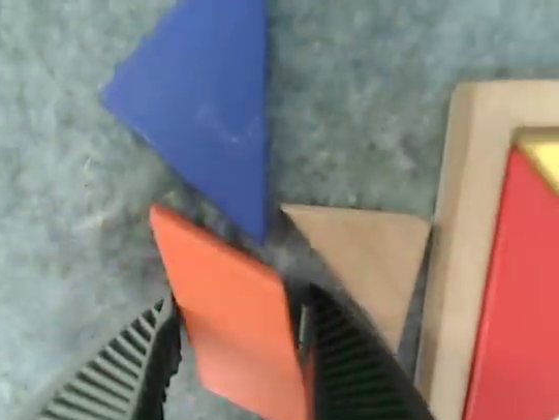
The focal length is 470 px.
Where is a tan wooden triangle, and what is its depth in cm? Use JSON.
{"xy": [363, 253], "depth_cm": 11.2}
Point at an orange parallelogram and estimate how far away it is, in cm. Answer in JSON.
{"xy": [234, 326], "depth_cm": 10.6}
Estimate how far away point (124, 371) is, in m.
0.09
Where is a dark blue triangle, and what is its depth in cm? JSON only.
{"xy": [209, 115], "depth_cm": 9.7}
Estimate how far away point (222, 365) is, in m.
0.11
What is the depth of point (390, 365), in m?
0.09
